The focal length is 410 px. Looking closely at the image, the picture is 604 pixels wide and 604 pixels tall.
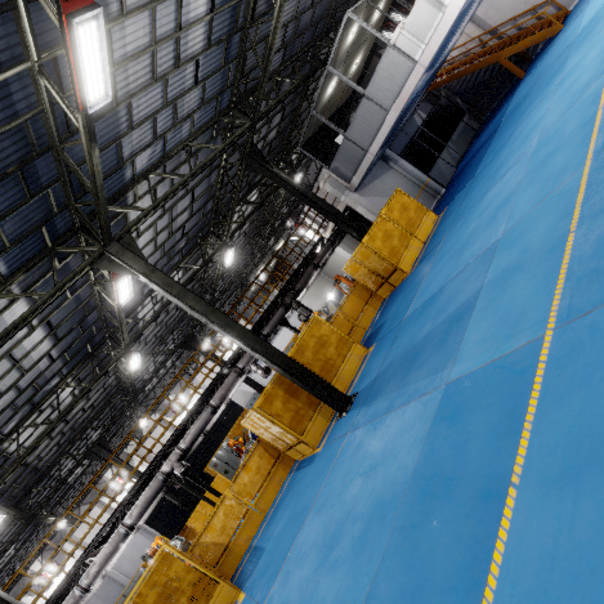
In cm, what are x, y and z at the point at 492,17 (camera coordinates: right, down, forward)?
(1021, -1504, 2294)

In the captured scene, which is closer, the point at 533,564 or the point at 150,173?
the point at 533,564

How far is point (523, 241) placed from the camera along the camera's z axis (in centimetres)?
739

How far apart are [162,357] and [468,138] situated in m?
24.7

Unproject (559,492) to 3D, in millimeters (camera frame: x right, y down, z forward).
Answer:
(2104, 1559, 3172)

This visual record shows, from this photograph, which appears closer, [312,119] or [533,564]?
[533,564]

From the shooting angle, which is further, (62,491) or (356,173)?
(62,491)

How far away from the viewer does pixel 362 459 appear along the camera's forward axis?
7.80 meters

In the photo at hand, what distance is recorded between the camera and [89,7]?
6.62 metres

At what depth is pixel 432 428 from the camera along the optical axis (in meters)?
5.96

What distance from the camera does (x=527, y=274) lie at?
6.36 m

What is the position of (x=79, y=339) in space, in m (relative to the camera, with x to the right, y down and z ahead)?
(-8.50, 1.50, 16.02)

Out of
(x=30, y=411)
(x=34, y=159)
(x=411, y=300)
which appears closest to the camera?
(x=34, y=159)

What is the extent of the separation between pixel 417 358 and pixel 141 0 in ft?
31.8

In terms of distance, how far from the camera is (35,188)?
983 centimetres

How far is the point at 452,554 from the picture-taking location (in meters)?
3.82

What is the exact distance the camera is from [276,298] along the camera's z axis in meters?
20.5

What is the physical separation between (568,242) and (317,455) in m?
8.22

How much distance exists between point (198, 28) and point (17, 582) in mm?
38386

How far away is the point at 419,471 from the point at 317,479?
4867mm

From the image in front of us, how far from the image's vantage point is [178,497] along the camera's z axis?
880 inches

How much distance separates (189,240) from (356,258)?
28.0 feet

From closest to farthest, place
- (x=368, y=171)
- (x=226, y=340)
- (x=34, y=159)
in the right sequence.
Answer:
(x=34, y=159) → (x=368, y=171) → (x=226, y=340)
